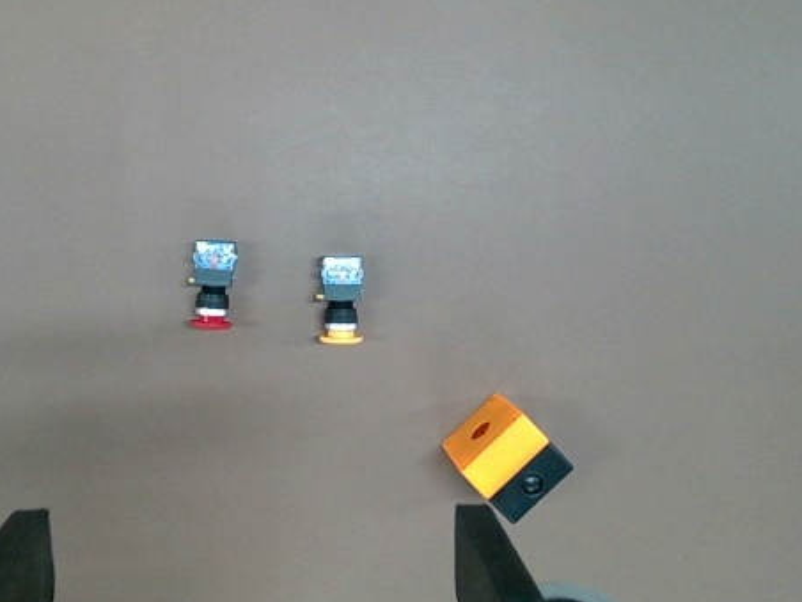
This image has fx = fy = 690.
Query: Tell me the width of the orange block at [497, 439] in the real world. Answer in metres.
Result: 0.069 m
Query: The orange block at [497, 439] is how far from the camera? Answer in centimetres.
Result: 56.6 cm
